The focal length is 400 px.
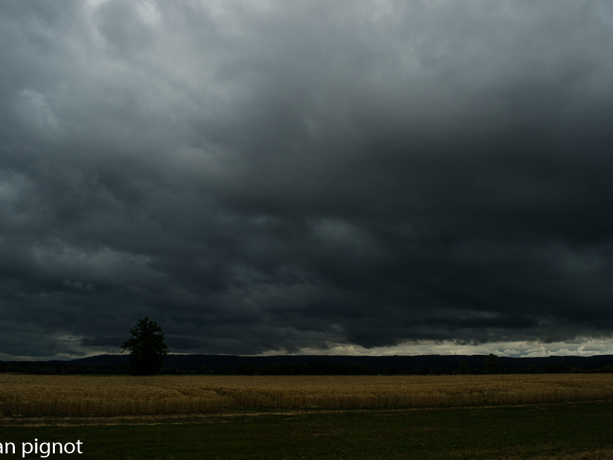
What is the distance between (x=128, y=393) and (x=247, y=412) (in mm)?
10350

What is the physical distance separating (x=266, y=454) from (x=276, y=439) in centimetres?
336

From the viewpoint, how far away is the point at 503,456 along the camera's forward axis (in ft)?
51.1

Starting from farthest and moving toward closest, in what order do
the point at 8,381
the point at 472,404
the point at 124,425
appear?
1. the point at 8,381
2. the point at 472,404
3. the point at 124,425

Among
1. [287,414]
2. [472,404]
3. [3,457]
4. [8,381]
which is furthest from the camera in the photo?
[8,381]

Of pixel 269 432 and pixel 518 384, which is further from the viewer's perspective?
pixel 518 384

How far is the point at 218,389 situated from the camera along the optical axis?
4212 cm

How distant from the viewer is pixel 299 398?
118 ft

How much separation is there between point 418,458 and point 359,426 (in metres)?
8.79

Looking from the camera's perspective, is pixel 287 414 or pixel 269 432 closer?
pixel 269 432

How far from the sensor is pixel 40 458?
1541 centimetres

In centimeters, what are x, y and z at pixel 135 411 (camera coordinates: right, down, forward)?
(-1233, 1318, 2916)

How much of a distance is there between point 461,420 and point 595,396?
30.5 meters

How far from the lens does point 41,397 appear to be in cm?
2961

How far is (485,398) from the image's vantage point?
133 feet

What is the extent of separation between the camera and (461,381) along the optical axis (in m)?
56.0

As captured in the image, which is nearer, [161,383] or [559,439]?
[559,439]

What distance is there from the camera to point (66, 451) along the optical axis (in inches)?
647

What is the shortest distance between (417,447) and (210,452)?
8.79 meters

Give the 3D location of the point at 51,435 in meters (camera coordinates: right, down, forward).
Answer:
(-12.66, 10.25, 20.04)

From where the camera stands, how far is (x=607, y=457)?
1554 cm

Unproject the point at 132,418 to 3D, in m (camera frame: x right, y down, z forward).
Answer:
(-11.58, 12.63, 26.84)

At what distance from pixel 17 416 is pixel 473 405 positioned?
37360mm
